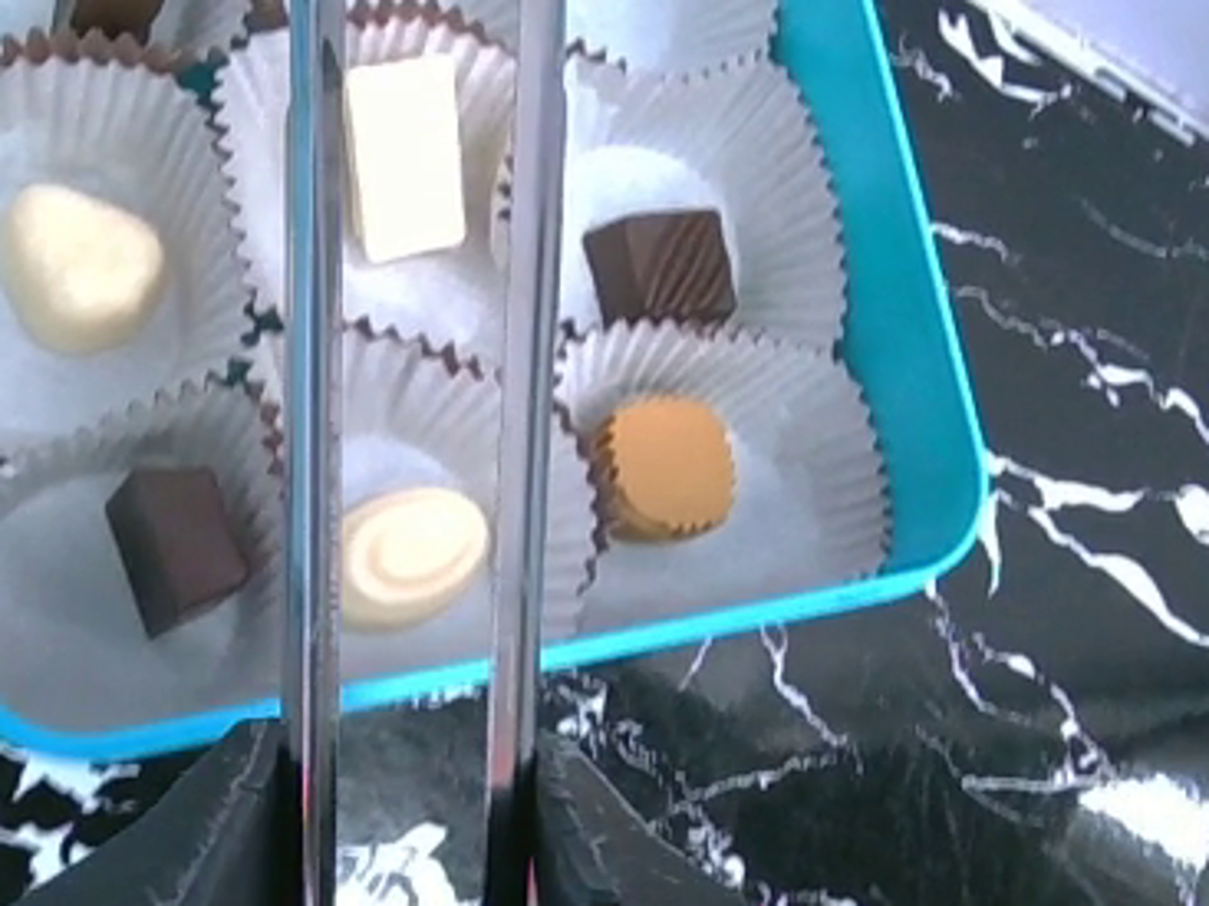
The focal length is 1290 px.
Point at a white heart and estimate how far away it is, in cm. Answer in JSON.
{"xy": [77, 258], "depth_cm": 23.6}
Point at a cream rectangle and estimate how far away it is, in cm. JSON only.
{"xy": [410, 156], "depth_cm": 25.0}
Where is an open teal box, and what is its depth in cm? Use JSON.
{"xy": [924, 331], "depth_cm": 24.2}
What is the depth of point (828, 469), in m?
0.27
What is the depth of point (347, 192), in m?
0.25
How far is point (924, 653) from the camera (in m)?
0.29
